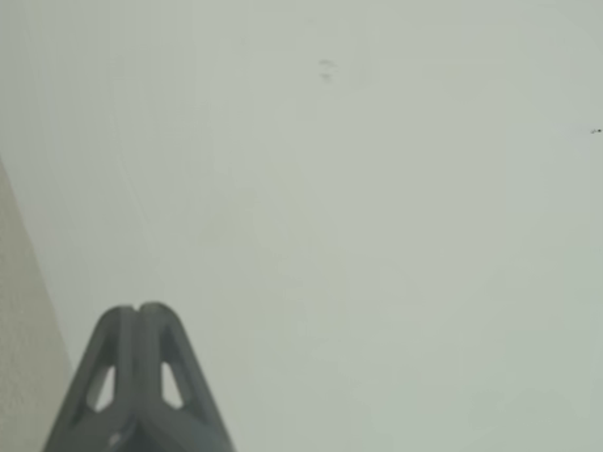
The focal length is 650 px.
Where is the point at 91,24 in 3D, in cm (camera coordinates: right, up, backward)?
(-18.4, 17.9, -55.7)

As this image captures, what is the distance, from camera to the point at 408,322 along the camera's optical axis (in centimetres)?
73.8

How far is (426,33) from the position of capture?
596mm

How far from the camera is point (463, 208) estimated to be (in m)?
0.681

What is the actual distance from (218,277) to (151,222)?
0.096 m

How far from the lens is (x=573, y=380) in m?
0.796

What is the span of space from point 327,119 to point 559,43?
20.3cm

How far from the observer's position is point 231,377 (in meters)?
0.755

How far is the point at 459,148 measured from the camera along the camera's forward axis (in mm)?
649

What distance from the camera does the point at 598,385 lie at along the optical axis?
0.803m

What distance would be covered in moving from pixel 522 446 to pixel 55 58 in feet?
2.325

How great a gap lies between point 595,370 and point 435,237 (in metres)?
0.268

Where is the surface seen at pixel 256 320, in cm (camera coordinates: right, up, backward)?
(-5.0, -10.7, -72.2)

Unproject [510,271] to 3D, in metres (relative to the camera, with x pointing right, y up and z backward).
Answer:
(0.214, -0.050, -0.720)

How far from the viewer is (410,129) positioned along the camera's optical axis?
2.085 feet

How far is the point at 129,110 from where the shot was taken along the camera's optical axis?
598 millimetres

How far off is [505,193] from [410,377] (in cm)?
24.2

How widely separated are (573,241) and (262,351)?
0.340 metres
